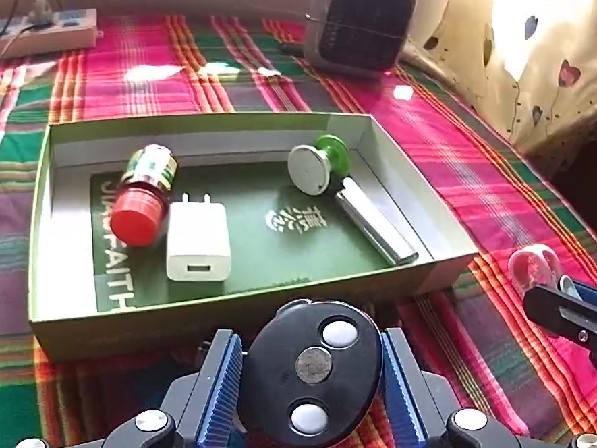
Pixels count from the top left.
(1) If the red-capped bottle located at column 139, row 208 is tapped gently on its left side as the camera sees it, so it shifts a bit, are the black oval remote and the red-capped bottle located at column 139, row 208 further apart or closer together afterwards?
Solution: closer together
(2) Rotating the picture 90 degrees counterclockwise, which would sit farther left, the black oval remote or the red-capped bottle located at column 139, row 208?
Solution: the red-capped bottle
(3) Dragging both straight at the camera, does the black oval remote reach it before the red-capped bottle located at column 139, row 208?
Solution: yes
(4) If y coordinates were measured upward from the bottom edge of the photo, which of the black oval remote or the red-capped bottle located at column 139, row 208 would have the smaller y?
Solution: the black oval remote
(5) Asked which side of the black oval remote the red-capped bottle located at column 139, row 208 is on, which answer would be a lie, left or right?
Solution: right
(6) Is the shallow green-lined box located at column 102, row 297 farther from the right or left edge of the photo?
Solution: right
